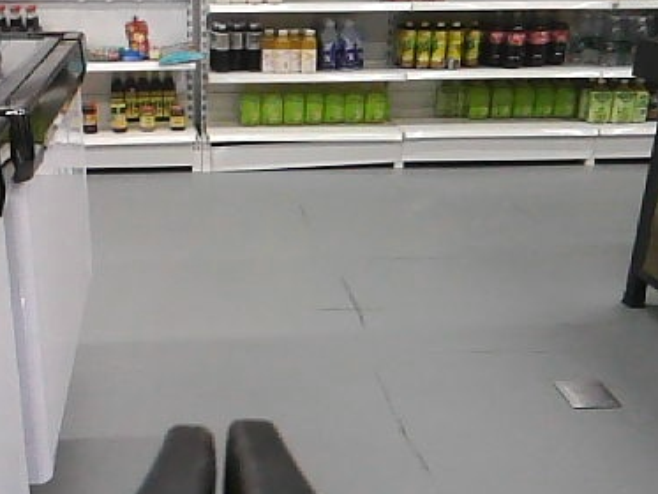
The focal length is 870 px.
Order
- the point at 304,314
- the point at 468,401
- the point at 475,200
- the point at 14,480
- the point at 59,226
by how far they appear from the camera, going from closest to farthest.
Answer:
the point at 14,480, the point at 59,226, the point at 468,401, the point at 304,314, the point at 475,200

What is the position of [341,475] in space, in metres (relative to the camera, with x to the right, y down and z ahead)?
(0.024, 0.458, 1.749)

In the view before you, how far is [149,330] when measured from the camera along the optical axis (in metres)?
2.324

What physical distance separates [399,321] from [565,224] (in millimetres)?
1138

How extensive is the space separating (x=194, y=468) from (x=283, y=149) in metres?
3.842

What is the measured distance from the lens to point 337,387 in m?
2.083

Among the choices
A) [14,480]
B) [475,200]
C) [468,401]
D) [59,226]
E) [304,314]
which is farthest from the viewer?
[475,200]

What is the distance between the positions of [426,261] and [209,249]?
28.48 inches

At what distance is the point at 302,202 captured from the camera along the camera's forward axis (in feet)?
11.451

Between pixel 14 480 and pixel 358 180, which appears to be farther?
pixel 358 180

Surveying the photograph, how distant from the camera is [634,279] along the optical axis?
261.7cm

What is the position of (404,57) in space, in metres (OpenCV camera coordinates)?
(0.338, -0.861, 4.044)

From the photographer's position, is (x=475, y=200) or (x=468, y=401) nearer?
(x=468, y=401)

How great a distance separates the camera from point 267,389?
81.18 inches

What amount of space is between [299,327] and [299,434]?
544mm

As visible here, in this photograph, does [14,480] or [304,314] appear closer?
[14,480]

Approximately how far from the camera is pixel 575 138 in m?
4.132

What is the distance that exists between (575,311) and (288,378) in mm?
930

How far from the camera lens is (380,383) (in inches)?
83.25

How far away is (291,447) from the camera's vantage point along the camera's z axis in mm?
1828

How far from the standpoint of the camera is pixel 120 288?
258.4 cm

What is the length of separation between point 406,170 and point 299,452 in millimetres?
2375

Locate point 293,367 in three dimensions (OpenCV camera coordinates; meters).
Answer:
(-0.088, 0.302, 2.168)
